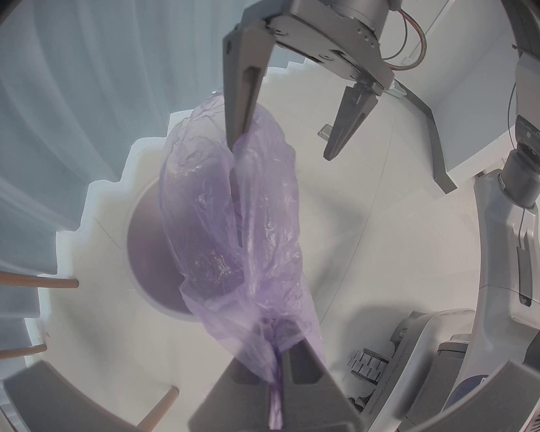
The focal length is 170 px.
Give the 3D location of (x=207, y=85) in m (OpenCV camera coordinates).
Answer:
(-0.215, -0.455, 0.490)

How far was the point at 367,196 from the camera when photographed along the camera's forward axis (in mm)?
558

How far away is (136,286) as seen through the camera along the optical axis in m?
0.17

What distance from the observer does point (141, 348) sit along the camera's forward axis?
0.27 metres

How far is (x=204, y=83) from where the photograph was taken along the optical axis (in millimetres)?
473

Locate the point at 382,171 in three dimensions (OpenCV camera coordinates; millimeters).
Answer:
(473, -197, 629)

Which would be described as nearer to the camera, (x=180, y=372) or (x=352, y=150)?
(x=180, y=372)

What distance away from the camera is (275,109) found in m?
0.63

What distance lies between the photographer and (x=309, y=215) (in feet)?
1.59

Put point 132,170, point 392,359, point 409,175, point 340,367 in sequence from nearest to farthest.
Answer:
point 392,359 → point 340,367 → point 132,170 → point 409,175

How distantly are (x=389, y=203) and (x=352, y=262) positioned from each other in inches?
12.22

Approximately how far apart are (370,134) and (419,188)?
35.9 cm

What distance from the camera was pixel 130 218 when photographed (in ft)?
0.64

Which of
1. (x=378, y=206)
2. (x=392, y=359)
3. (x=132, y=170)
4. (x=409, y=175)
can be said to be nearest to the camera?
(x=392, y=359)

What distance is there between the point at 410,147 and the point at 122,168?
1354 mm

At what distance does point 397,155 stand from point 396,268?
1.876 feet

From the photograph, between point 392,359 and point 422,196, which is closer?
point 392,359

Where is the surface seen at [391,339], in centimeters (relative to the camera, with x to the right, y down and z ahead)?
(35.9, 35.4, 34.7)

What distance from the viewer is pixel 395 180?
0.63m

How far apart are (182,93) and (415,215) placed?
99.5cm

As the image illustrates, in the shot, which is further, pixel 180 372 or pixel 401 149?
pixel 401 149

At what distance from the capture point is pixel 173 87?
16.39 inches

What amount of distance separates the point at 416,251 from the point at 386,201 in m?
0.23
